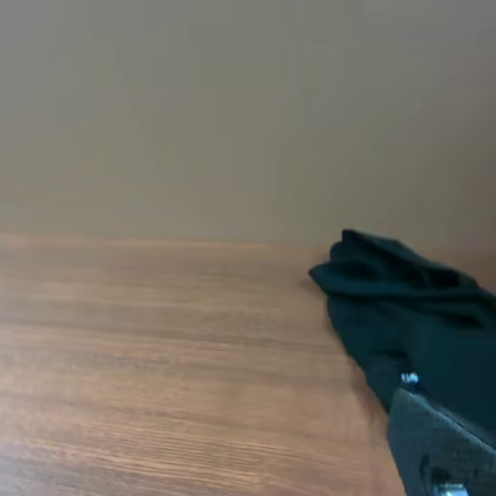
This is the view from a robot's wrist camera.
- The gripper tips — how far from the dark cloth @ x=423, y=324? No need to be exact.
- 35 centimeters
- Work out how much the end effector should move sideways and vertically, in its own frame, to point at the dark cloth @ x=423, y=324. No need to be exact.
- 20 centimeters right, 15 centimeters down
